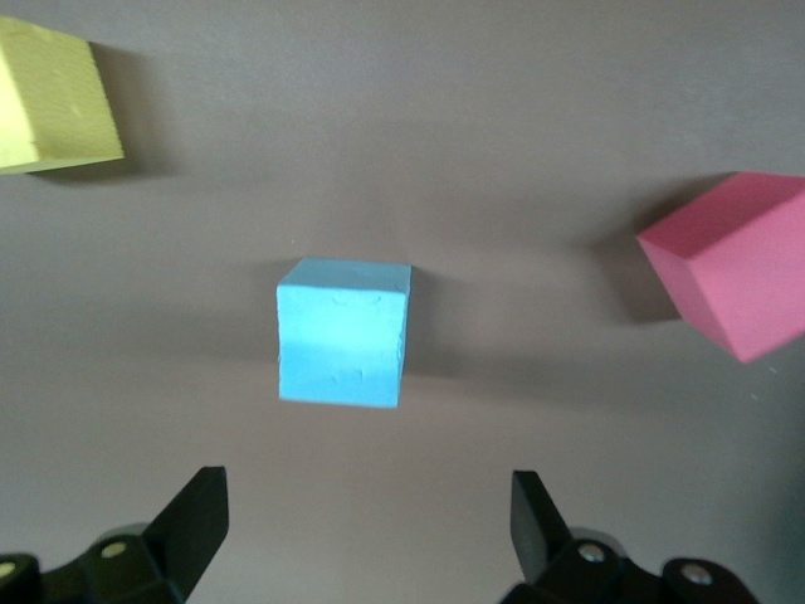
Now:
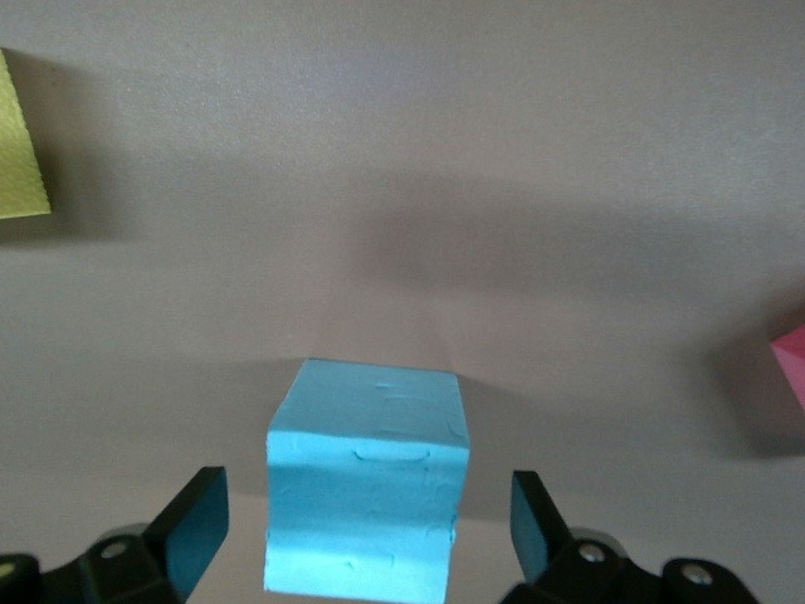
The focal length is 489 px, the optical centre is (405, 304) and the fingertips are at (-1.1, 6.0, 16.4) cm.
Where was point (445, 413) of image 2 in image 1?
[396, 280]
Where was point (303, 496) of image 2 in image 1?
[301, 331]
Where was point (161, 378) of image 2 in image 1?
[202, 275]
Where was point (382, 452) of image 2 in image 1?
[350, 298]
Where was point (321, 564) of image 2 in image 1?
[315, 379]
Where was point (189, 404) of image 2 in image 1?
[222, 294]
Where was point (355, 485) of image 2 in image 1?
[334, 322]
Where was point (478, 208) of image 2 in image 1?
[420, 143]
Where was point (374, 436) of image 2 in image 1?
[344, 287]
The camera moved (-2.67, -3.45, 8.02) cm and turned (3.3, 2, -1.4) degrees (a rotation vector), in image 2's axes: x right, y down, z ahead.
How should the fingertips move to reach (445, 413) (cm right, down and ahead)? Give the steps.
Same point in image 1: (396, 280)
Lens distortion: small
Without the rotation = (396, 280) rotated by (-3.3, -2, 1.4) degrees = (379, 308)
Shift in y = 308 − 413 = -105 px
Pixels from centre = 308 − 304 = 4 px
Depth = (focal length × move down − pixels from centre × move ahead) / shift = (489 × (-3.45) − 4 × 8.02) / (-105) = (-1687.05 − 32.08) / (-105) = -1719.13 / (-105) = 16.4 cm
Right of the camera = (x − centre x) × depth / focal length = (445 − 405) × 16.4 / 489 = 1.3 cm
Down from the camera = (y − centre y) × depth / focal length = (413 − 304) × 16.4 / 489 = 3.7 cm
From the fingertips = (right, down, depth) − fingertips = (1.3, 3.7, 16.4) − (-1.1, 6.0, 16.4) = (2.4, -2.3, 0.0) cm
Would the fingertips close on that exact spot? no
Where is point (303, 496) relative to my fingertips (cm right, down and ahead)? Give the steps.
Same point in image 1: (301, 331)
Lens distortion: small
Without the rotation = (301, 331) rotated by (-3.3, -2, 1.4) degrees = (281, 357)
Shift in y = 357 − 496 = -139 px
Pixels from centre = 357 − 304 = 53 px
Depth = (focal length × move down − pixels from centre × move ahead) / shift = (489 × (-3.45) − 53 × 8.02) / (-139) = (-1687.05 − 425.06) / (-139) = -2112.11 / (-139) = 15.2 cm
Right of the camera = (x − centre x) × depth / focal length = (303 − 405) × 15.2 / 489 = -3.2 cm
Down from the camera = (y − centre y) × depth / focal length = (496 − 304) × 15.2 / 489 = 6.0 cm
From the fingertips = (right, down, depth) − fingertips = (-3.2, 6.0, 15.2) − (-1.1, 6.0, 16.4) = (-2.1, 0.0, -1.2) cm
Would the fingertips close on that exact spot? maybe
